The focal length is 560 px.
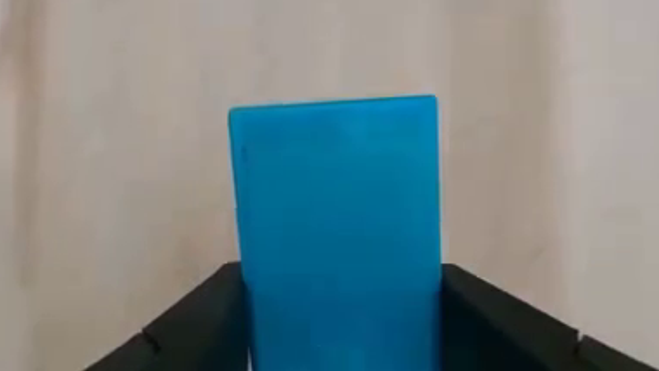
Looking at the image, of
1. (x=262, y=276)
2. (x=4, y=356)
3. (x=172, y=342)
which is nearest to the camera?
(x=172, y=342)

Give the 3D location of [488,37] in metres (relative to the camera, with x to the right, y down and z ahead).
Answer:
(0.058, -0.054, 0.211)

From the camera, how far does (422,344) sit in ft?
0.323

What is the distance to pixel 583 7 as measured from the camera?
220mm

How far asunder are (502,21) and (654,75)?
6.4cm

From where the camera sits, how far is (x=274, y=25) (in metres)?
0.197

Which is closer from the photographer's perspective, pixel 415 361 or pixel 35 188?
pixel 415 361

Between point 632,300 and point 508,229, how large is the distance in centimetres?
5.5

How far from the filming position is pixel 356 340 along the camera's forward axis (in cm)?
9.7

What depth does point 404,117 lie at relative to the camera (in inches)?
3.68

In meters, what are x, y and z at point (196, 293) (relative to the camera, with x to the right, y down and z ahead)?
(-0.021, 0.017, 0.089)

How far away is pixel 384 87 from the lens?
203mm

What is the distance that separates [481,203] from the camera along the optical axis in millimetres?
207

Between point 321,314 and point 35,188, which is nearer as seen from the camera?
point 321,314

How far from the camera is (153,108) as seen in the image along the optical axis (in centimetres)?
18.7

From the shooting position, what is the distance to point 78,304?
0.585 ft

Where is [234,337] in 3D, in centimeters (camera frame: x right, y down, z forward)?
(-1.4, 2.3, 8.3)

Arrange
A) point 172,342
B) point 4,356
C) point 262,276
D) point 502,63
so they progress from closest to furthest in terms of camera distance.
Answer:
1. point 172,342
2. point 262,276
3. point 4,356
4. point 502,63

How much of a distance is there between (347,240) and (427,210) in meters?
0.014

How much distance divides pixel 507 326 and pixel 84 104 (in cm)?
15.5

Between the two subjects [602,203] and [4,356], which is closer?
[4,356]

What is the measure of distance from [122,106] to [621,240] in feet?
0.611
